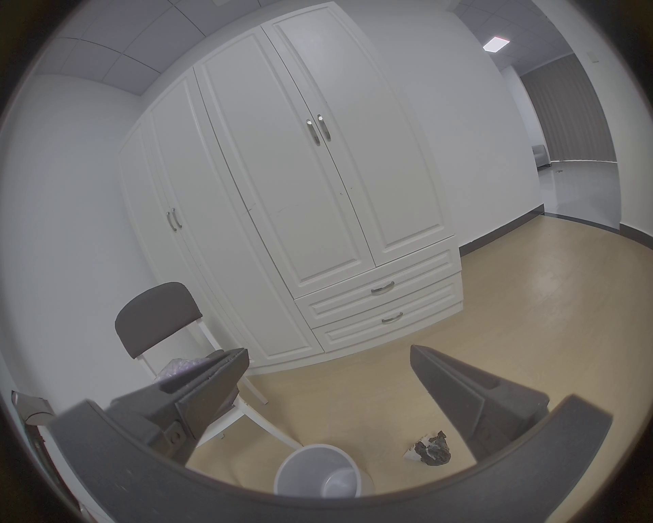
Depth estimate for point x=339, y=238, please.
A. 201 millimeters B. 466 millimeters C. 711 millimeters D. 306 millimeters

C. 711 millimeters

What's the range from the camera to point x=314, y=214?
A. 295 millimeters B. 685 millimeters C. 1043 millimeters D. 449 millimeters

B. 685 millimeters

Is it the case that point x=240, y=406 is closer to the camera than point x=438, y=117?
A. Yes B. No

A. Yes

